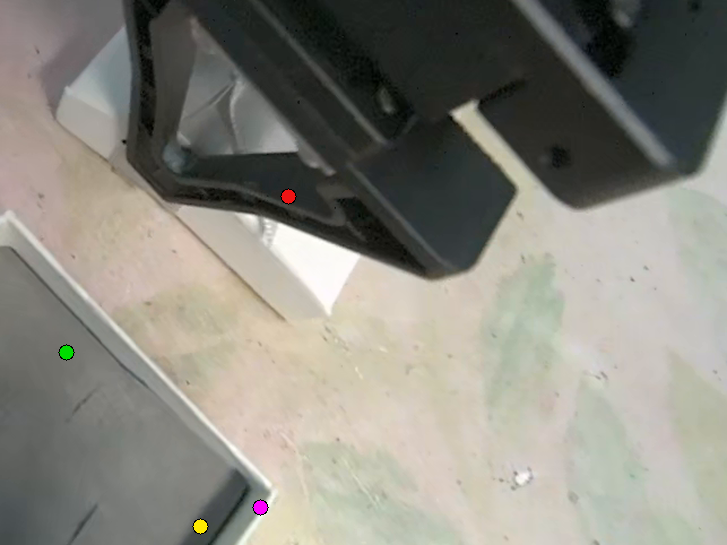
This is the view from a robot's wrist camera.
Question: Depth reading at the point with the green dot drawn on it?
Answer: 13.7 centimeters

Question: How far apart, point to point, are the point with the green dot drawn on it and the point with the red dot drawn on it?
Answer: 5.2 centimeters

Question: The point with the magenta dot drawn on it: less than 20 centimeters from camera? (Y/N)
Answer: Y

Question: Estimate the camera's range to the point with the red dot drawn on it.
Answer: 12.3 centimeters

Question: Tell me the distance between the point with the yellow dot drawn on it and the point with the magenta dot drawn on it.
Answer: 1.2 centimeters

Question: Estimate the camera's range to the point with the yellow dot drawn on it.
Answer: 14.5 centimeters

